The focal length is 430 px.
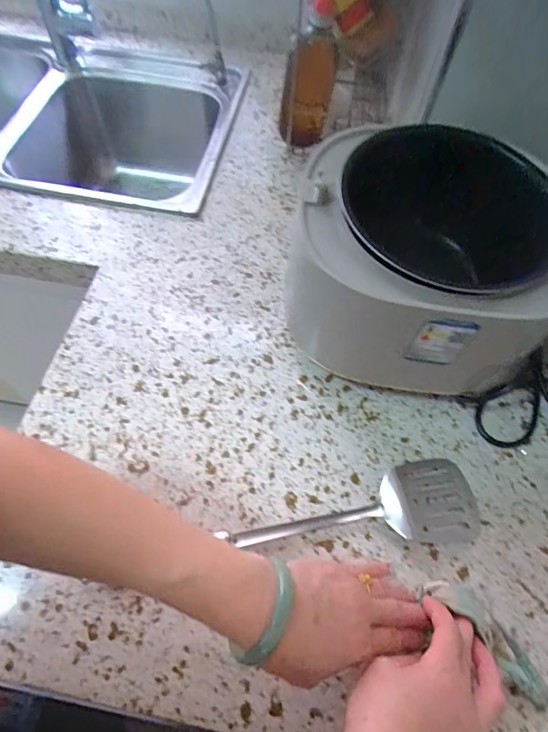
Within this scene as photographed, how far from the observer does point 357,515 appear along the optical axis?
1.301 feet

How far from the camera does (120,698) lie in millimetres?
334

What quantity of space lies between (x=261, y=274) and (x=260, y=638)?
0.401 m

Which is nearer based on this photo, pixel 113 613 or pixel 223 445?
pixel 113 613

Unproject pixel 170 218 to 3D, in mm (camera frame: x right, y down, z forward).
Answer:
(-143, -204, 587)

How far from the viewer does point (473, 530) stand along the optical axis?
1.327 ft

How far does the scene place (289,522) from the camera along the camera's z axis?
1.316 feet

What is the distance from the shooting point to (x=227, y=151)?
2.175ft

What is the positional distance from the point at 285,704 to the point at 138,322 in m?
0.398

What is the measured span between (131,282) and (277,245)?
0.198 m

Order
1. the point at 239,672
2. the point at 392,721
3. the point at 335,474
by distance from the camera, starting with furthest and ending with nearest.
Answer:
1. the point at 335,474
2. the point at 239,672
3. the point at 392,721

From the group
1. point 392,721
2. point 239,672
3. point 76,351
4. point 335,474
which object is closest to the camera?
point 392,721

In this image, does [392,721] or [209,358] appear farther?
[209,358]

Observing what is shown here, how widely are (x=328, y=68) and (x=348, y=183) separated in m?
0.254

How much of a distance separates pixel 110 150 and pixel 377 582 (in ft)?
3.180

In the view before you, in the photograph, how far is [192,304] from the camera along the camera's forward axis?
522 millimetres

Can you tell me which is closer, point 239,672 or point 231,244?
point 239,672

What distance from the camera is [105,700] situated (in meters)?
0.332

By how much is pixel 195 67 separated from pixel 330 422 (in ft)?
2.226

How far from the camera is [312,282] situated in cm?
50.2

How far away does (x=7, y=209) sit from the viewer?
58.0cm

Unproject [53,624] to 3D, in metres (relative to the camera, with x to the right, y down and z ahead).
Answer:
(-0.184, 0.216, 0.355)

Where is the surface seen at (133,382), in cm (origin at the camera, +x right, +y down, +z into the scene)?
(-15.4, 1.8, 46.7)
